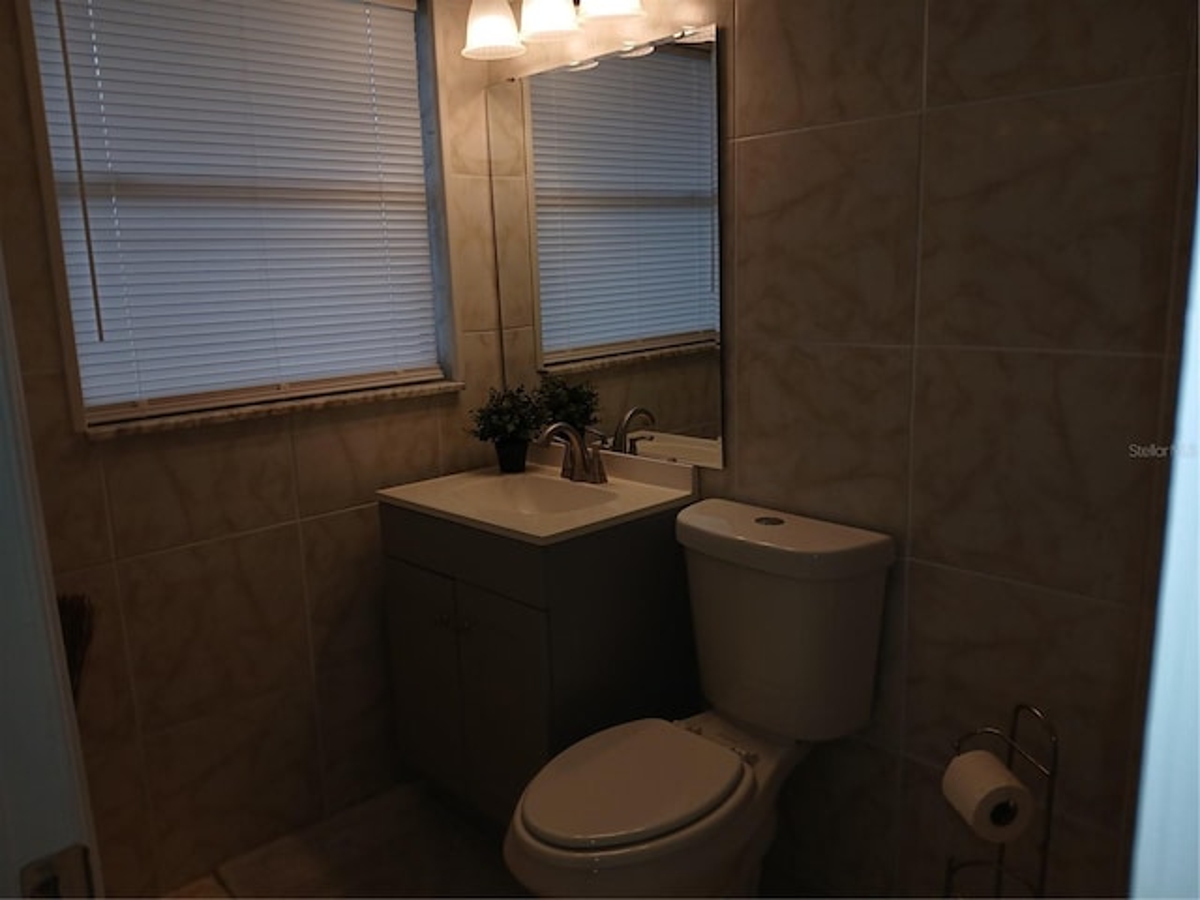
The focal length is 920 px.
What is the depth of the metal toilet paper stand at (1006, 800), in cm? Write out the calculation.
Edge pixels: (1032, 705), (1032, 896)
True size ≈ 34.8 cm
Apparent size = 896 - 705 = 191 px
Distance from the camera = focal length · true size / apparent size = 920 · 34.8 / 191 = 167.6 cm
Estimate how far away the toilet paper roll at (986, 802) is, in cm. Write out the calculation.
Edge pixels: (952, 757), (1020, 833)
True size ≈ 17.0 cm
Apparent size = √((1020 - 952)² + (833 - 757)²) = 102 px
Distance from the camera = focal length · true size / apparent size = 920 · 17.0 / 102 = 153.3 cm
